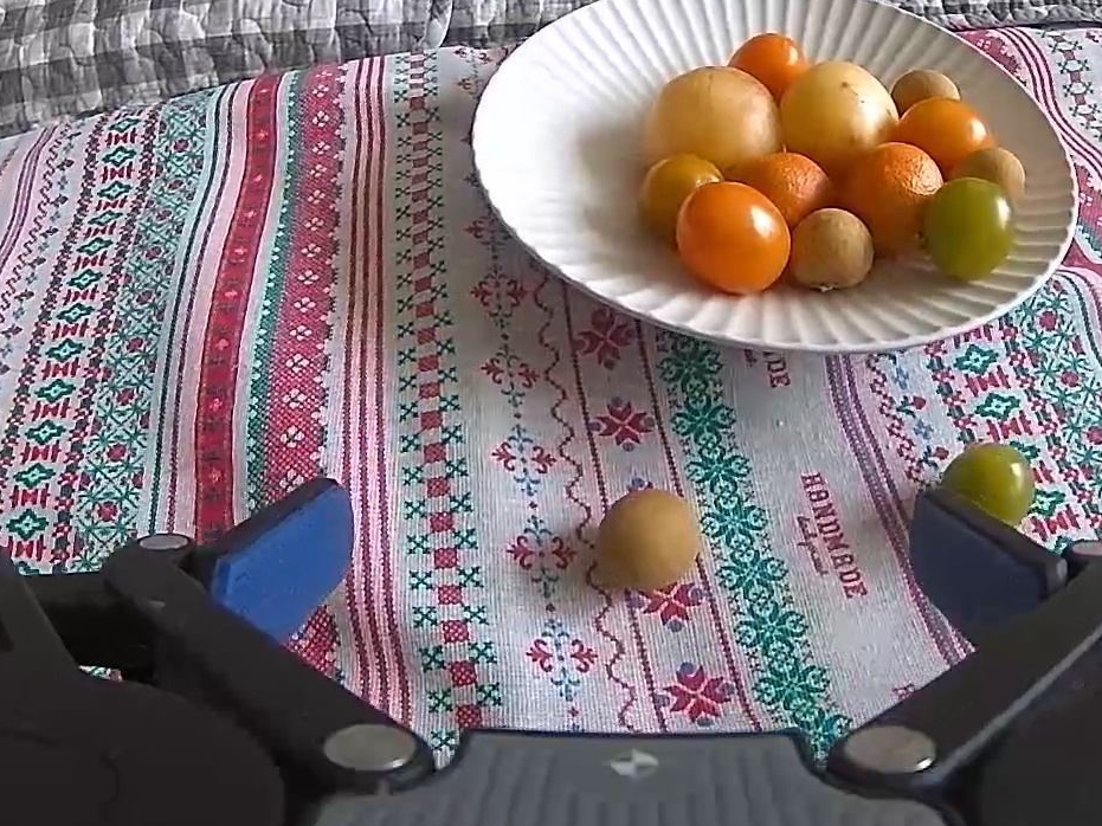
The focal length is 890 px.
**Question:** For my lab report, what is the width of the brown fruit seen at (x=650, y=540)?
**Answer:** about 2.7 cm

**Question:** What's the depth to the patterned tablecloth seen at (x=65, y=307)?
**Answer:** about 28.3 cm

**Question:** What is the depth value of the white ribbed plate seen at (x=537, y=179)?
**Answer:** about 29.4 cm

